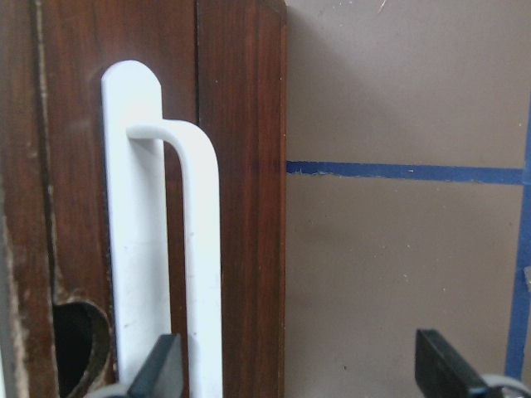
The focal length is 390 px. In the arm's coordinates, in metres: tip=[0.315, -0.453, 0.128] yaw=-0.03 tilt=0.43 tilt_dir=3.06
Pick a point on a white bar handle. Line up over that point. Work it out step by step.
White bar handle: at (195, 249)
Where the gripper would land: (359, 265)
Error right in the image: about -0.022 m
Error up in the image: about 0.043 m
Image right, in the arm's axes = (cos(yaw), sin(yaw)) = (cos(-0.03), sin(-0.03)) = (1.000, -0.030)
Image up, in the arm's axes = (-sin(yaw), cos(yaw)) = (0.030, 1.000)
Move = error right * image right + error up * image up = -0.022 * (1.000, -0.030) + 0.043 * (0.030, 1.000) = (-0.021, 0.044) m
Target = tip + move = (0.315, -0.453) + (-0.021, 0.044) = (0.294, -0.409) m
Distance to move = sqrt((-0.021)^2 + 0.044^2) = 0.049 m
Lined up to begin with (within 0.02 m)? 0.049 >= 0.02, so no
